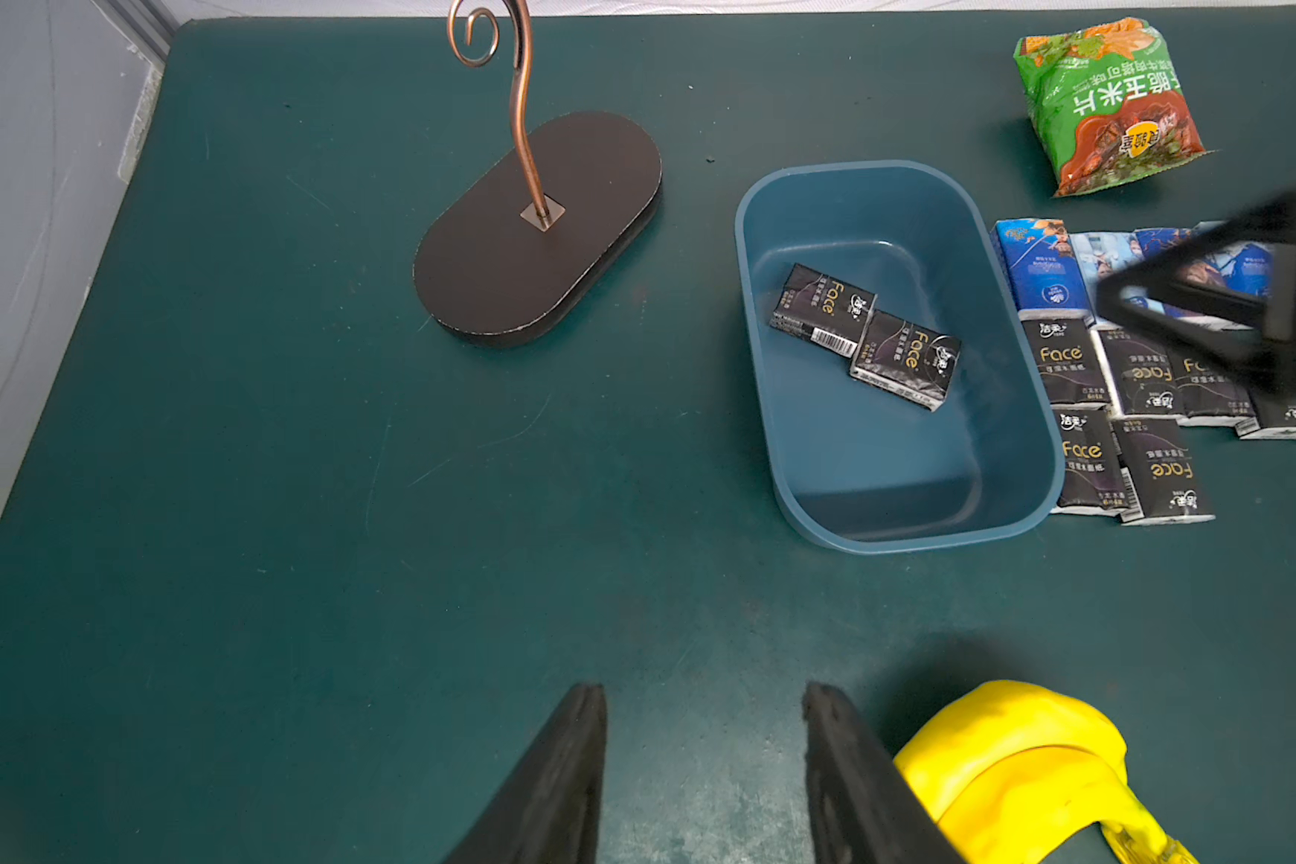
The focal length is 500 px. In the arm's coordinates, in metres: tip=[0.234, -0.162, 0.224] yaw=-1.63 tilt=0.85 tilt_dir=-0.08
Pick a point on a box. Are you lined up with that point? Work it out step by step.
Box: pixel (826, 308)
Going straight down, the gripper lands at: (696, 669)
Gap right in the picture ≈ 0.087 m
Gap up in the picture ≈ 0.216 m
Picture right, in the arm's axes = (cos(yaw), sin(yaw)) = (cos(-1.63), sin(-1.63)) = (-0.059, -0.998)
Picture up, in the arm's axes = (-sin(yaw), cos(yaw)) = (0.998, -0.059)
Move = gap right × picture right + gap up × picture up = 0.087 × (-0.059, -0.998) + 0.216 × (0.998, -0.059) = (0.210, -0.100) m
Goal = tip + move = (0.234, -0.162) + (0.210, -0.100) = (0.444, -0.262) m
Distance to move = √(0.210² + (-0.100)²) = 0.233 m
Lined up (within 0.02 m)? 0.233 ≥ 0.02, so no
